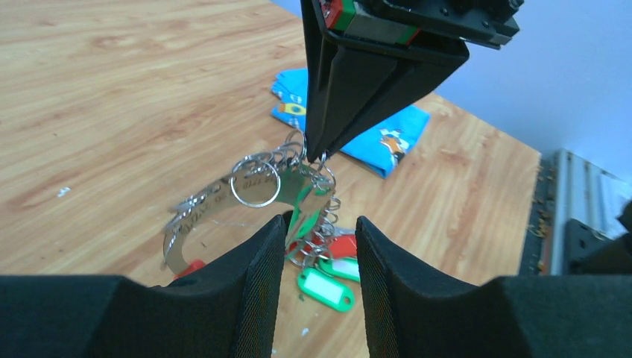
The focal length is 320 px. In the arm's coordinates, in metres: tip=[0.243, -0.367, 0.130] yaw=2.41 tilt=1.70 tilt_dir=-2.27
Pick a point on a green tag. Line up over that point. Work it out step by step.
Green tag: at (328, 291)
Going straight down, the gripper lands at: (320, 222)
Error right in the image ~ 0.036 m
Error up in the image ~ 0.032 m (measured in the arm's xy plane; from this camera angle, the point appears below the landing spot)
Image right, in the arm's axes = (cos(yaw), sin(yaw)) = (cos(2.41), sin(2.41)) = (-0.744, 0.668)
Image up, in the arm's axes = (-sin(yaw), cos(yaw)) = (-0.668, -0.744)
Move = error right * image right + error up * image up = 0.036 * (-0.744, 0.668) + 0.032 * (-0.668, -0.744) = (-0.048, 0.000) m
New position = tip + move = (0.243, -0.367) + (-0.048, 0.000) = (0.195, -0.367) m
Length of the move = sqrt((-0.048)**2 + 0.000**2) = 0.048 m
Lined up before moving (within 0.02 m)? 0.048 >= 0.02, so no
